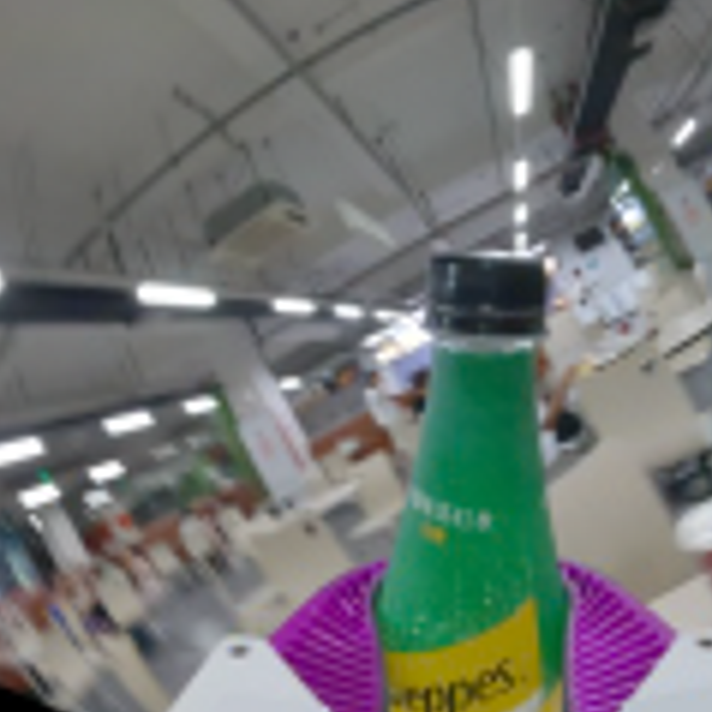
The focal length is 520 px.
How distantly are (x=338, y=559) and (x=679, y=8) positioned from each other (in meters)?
5.736

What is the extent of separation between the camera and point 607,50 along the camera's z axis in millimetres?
3879

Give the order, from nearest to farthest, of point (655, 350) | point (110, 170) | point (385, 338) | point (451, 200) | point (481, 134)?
point (655, 350) < point (110, 170) < point (481, 134) < point (451, 200) < point (385, 338)

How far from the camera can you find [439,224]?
290.90 inches

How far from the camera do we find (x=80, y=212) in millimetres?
3986

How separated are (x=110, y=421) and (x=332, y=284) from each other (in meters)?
3.949

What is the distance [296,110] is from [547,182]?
4.512m

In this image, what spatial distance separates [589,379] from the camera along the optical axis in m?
1.702

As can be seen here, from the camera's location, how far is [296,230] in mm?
4802

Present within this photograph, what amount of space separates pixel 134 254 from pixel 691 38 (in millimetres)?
6568

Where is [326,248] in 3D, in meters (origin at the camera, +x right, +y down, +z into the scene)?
(-0.431, -1.419, 6.862)

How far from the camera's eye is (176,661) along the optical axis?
3887 mm

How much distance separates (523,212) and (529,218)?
0.257 m

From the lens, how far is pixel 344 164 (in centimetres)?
526.7

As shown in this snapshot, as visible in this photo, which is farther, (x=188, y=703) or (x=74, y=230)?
(x=74, y=230)

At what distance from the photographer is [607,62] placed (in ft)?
13.588

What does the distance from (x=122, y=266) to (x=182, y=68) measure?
2.354m

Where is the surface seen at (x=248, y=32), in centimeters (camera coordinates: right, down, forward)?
(-83.1, -210.4, 293.1)

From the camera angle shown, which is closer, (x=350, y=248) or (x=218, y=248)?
(x=218, y=248)

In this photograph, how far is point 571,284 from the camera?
23.606ft

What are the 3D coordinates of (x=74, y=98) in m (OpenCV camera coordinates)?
(-2.044, -1.705, 2.837)

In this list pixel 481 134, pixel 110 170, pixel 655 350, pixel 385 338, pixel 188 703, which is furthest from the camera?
pixel 385 338

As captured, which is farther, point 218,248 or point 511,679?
point 218,248
